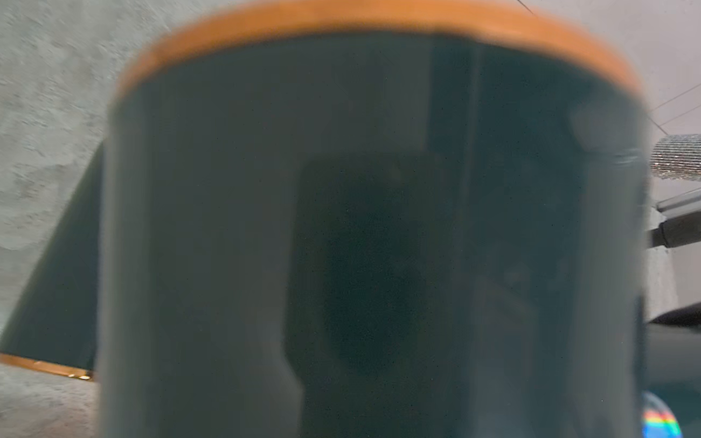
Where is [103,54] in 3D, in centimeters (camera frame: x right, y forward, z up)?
(-15.0, 24.3, 9.2)

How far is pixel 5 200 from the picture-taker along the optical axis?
196 mm

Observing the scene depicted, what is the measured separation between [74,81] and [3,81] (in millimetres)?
31

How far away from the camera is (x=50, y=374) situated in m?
0.180

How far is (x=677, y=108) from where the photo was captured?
0.472 m

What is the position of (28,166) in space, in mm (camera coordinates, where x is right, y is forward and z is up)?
(-170, 206, 25)

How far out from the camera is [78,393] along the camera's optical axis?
0.182 m

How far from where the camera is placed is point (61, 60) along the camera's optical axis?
0.231 meters

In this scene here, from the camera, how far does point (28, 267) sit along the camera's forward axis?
19.1 cm

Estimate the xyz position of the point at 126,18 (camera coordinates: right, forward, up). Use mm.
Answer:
(-143, 258, 118)

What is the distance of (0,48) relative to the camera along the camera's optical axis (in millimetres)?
219

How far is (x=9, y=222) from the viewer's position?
194 millimetres

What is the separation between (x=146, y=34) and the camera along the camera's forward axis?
0.855 ft
